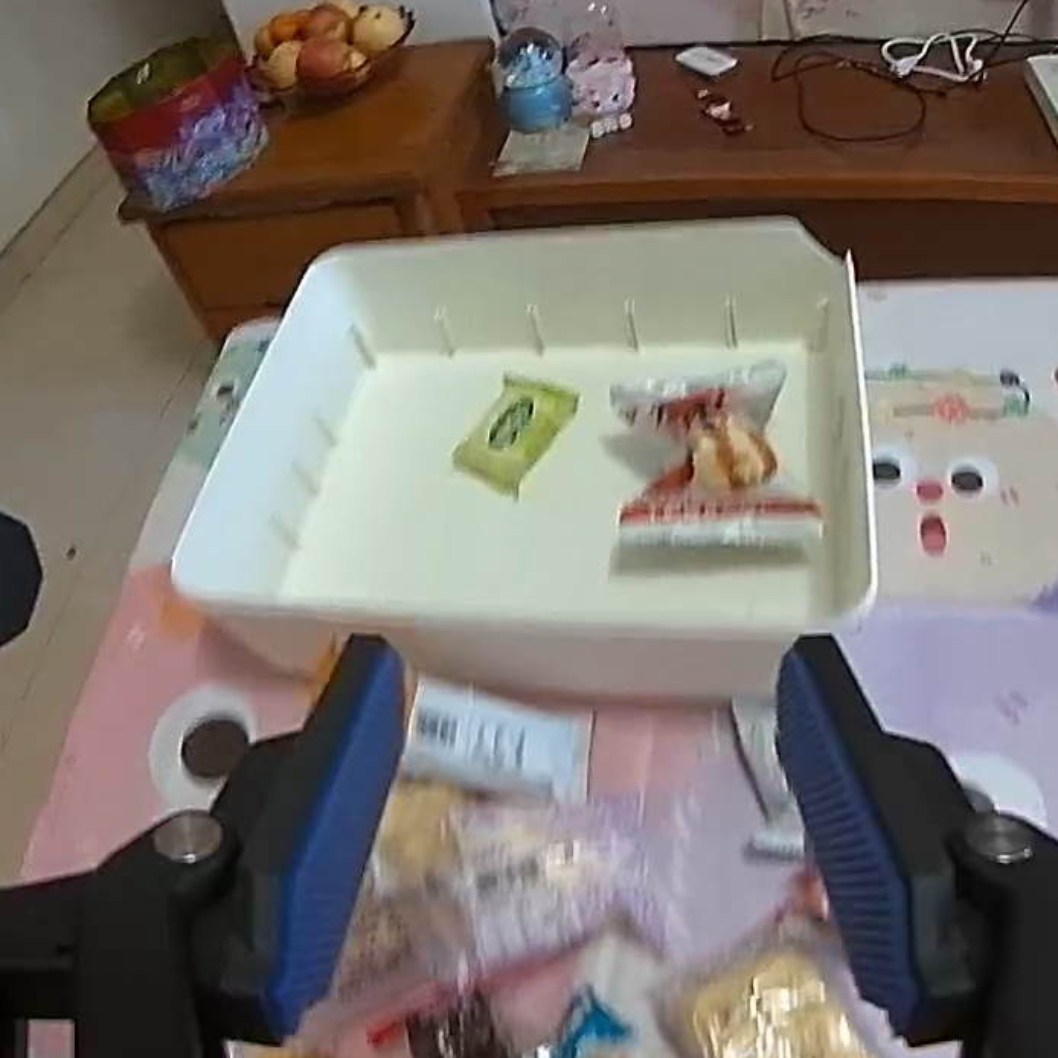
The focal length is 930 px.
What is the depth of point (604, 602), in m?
0.45
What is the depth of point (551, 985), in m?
0.33
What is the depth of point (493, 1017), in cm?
30.2
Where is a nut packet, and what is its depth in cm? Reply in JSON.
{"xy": [724, 490], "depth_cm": 42.0}
